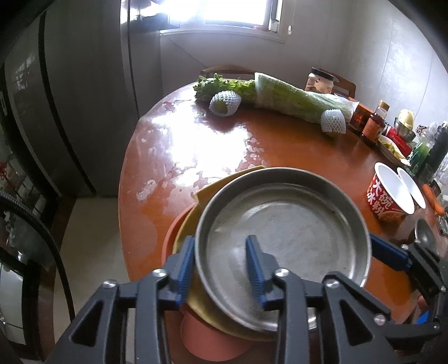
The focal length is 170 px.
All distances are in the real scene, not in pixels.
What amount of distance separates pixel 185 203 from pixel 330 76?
0.615m

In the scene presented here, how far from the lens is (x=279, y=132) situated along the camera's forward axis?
0.302 m

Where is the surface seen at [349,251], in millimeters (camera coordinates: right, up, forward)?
(106, -47, 109)

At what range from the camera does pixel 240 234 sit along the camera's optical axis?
0.131 meters

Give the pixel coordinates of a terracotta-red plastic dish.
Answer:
(173,235)

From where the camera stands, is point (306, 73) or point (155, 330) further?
point (306, 73)

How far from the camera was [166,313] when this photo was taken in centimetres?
11.2

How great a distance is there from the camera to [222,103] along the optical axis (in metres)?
0.292

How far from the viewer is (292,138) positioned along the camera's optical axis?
0.965 feet

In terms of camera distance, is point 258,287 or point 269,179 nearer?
point 258,287

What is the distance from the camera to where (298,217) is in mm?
139

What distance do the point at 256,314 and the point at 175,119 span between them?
33.3 cm

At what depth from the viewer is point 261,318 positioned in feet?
0.296

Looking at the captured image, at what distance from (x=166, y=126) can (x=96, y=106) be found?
23.98 inches

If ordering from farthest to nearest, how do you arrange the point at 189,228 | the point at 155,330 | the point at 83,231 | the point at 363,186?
the point at 83,231 > the point at 363,186 > the point at 189,228 > the point at 155,330

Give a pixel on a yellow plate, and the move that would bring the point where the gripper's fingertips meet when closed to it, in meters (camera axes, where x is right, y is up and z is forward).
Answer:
(204, 196), offset (-0.015, 0.034, 0.013)

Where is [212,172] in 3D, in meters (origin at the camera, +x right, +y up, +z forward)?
(-0.012, 0.029, 0.217)

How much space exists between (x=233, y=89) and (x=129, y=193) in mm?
295

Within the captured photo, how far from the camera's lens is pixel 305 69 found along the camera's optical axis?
1.010 meters
